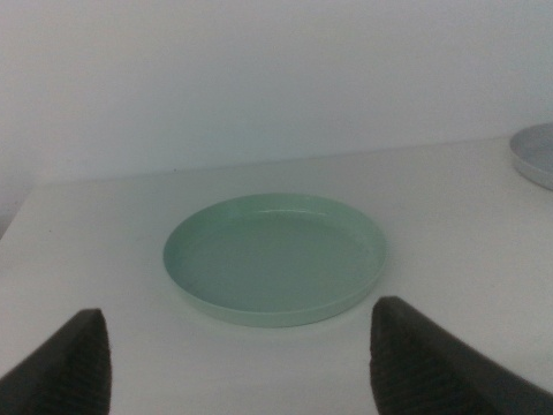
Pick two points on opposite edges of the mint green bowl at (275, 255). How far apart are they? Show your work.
Real span ≈ 18.5 cm
Opposite edges: (164, 260), (383, 260)
Span in pixels = 383 - 164 = 219 px
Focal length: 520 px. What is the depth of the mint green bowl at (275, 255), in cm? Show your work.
Distance = focal length × real span / span in pixels = 520 × 18.5 / 219 = 43.9 cm
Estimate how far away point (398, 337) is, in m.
0.10
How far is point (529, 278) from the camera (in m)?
0.41
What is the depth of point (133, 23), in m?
0.58
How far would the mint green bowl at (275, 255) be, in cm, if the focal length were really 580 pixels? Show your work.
Distance = focal length × real span / span in pixels = 580 × 18.5 / 219 = 49.0 cm
